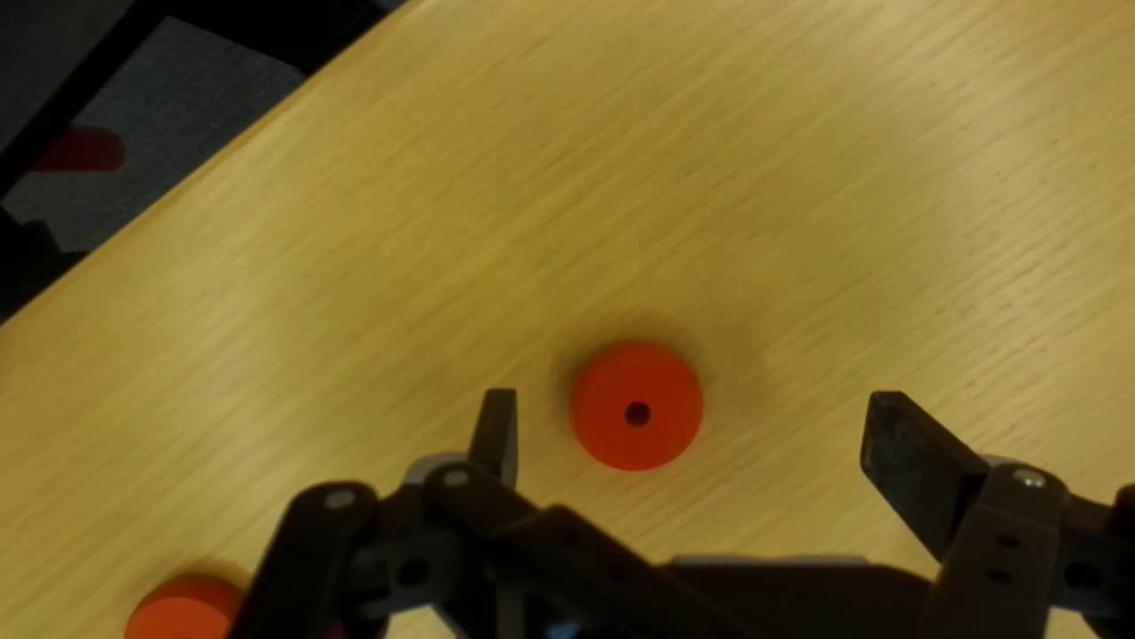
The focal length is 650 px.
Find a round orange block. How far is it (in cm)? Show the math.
Position in the image: (637, 385)
Edges: (568, 405), (703, 405)
Size in the image = 703 - 568 = 135 px
Physical size ≈ 3.7 cm
Depth = focal length * physical size / size in the image = 650 * 3.7 / 135 = 17.8 cm
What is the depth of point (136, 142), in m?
1.051
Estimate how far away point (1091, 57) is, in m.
0.169
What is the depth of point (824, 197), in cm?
17.6
